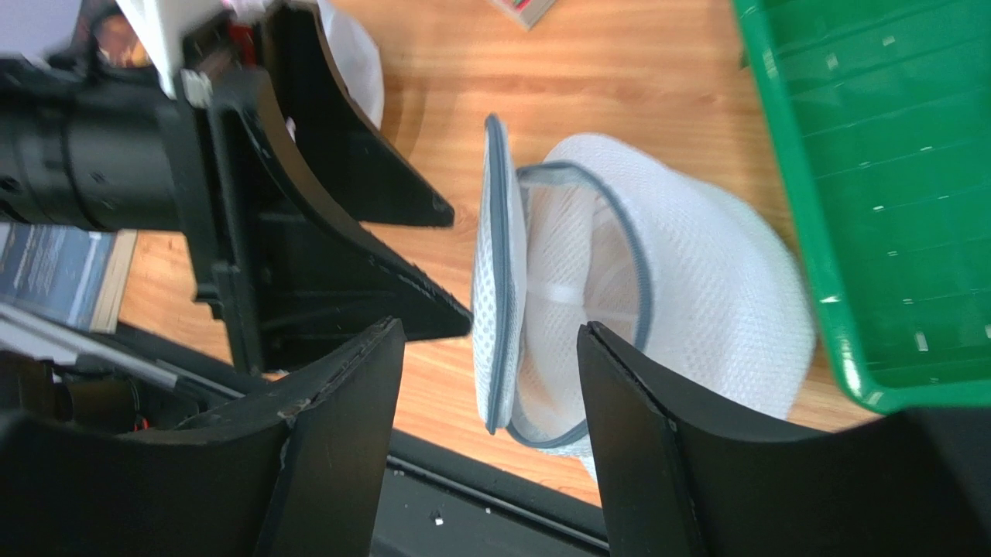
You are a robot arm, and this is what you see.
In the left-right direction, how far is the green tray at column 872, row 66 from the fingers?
For the green tray at column 872, row 66: 213 mm to the right.

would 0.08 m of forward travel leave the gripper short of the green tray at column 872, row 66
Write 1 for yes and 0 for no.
1

